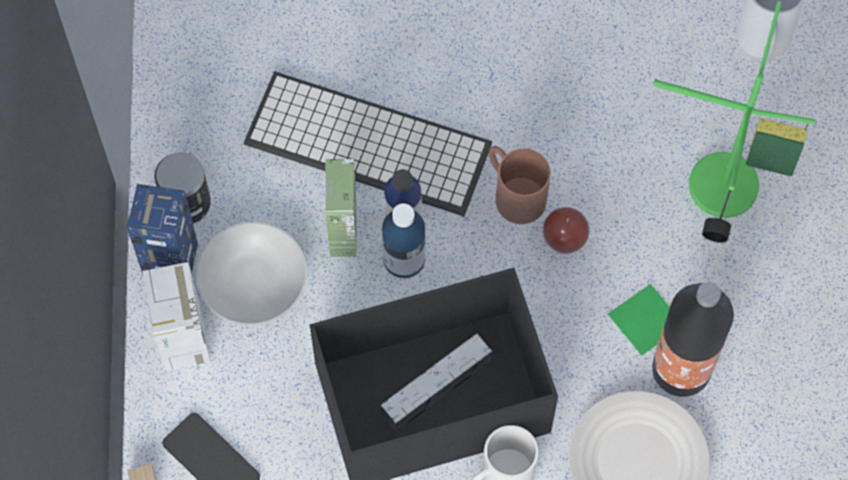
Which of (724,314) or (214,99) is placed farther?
(214,99)

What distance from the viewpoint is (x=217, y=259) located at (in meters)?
3.064

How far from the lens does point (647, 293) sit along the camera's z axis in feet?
10.035

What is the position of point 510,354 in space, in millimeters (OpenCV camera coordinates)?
(127, 168, 3021)

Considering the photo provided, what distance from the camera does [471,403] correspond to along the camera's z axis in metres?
2.992

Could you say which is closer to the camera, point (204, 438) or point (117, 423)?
point (204, 438)

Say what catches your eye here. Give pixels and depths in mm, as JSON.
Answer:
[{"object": "keyboard", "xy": [368, 139], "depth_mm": 3142}, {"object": "mug", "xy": [521, 184], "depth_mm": 3125}]

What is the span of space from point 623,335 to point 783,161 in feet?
1.143

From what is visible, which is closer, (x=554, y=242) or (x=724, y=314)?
(x=724, y=314)

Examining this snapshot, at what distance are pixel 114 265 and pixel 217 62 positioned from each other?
0.790 m

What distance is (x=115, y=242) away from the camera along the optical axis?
12.785 feet

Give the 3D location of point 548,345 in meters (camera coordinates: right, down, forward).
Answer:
(0.183, 0.155, 3.030)

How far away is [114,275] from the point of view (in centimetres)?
387.1

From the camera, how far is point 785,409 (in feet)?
9.819

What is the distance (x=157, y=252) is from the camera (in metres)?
2.955

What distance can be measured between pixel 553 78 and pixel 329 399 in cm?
66.6

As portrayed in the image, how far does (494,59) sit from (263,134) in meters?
0.382

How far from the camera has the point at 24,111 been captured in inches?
117.35
